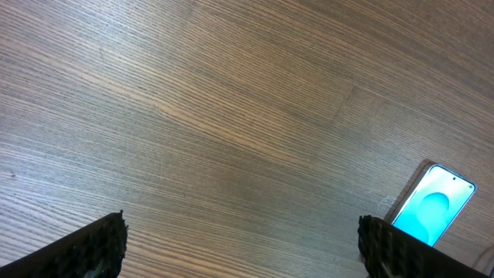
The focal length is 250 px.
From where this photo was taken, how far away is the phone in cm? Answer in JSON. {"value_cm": 28.1}
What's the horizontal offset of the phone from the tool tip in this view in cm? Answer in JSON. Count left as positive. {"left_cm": -22.1}
